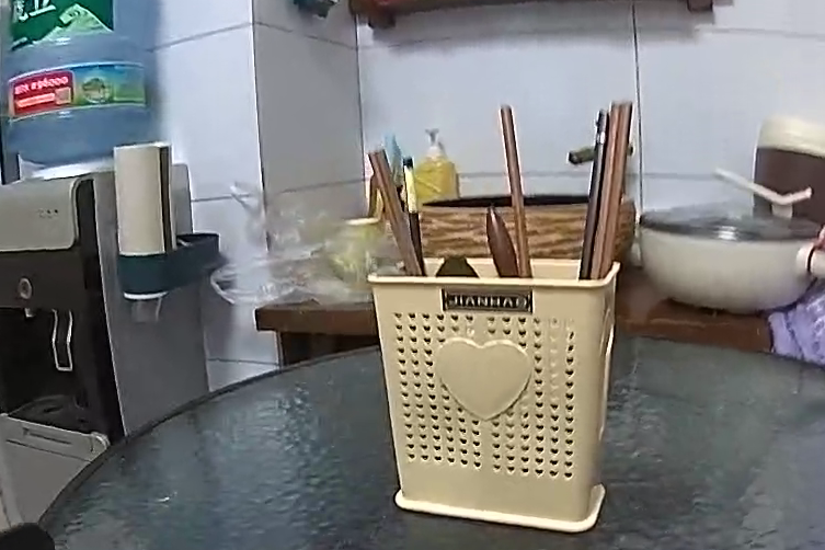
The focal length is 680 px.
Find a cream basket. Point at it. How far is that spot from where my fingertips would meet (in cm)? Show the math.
Where the fingertips would meet: pixel (419, 547), depth ≈ 12.9 cm
Cream basket: pixel (496, 369), depth ≈ 38.4 cm
Forward = object depth - fingertip depth = 38.4 - 12.9 = 25.5 cm
Right of the fingertips ≈ 4.6 cm
Down from the fingertips ≈ -3.2 cm
Total distance = sqrt(forward^2 + right^2 + down^2) = sqrt(25.5^2 + 4.6^2 + (-3.2)^2) = 26.1 cm
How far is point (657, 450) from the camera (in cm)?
50.1
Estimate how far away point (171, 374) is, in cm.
113.8
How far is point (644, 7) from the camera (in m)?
1.142
